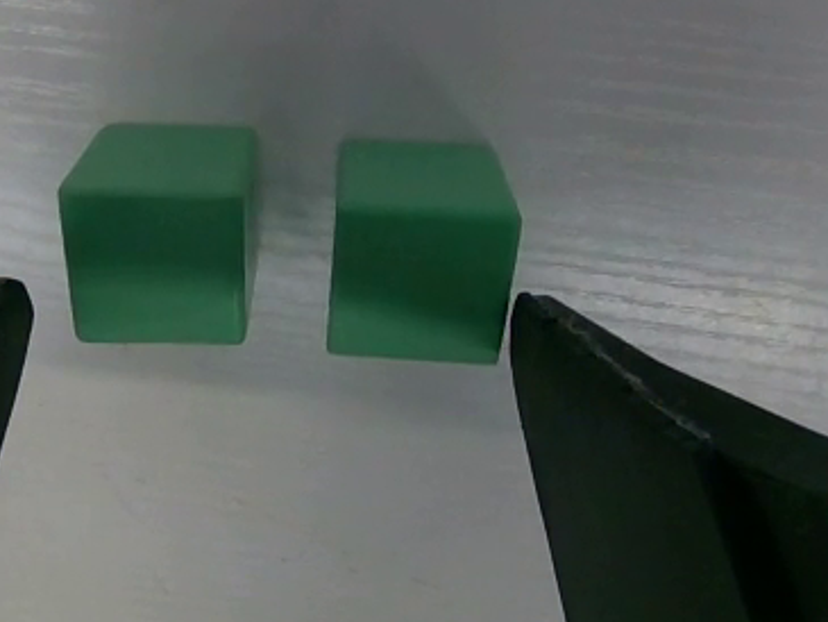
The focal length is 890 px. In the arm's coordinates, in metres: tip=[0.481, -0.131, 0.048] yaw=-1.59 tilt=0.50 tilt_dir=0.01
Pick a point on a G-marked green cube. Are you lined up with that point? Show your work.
G-marked green cube: at (155, 203)
Spot straight below the gripper: (268, 261)
Error right in the picture ≈ -0.017 m
Error up in the picture ≈ 0.019 m
Picture right, in the arm's axes = (cos(yaw), sin(yaw)) = (cos(-1.59), sin(-1.59)) = (-0.019, -1.000)
Picture up, in the arm's axes = (-sin(yaw), cos(yaw)) = (1.000, -0.019)
Move = error right * picture right + error up * picture up = -0.017 * (-0.019, -1.000) + 0.019 * (1.000, -0.019) = (0.019, 0.017) m
New position = tip + move = (0.481, -0.131) + (0.019, 0.017) = (0.500, -0.114) m
Length of the move = sqrt(0.019^2 + 0.017^2) = 0.025 m
Lined up (within 0.02 m)? 0.025 >= 0.02, so no
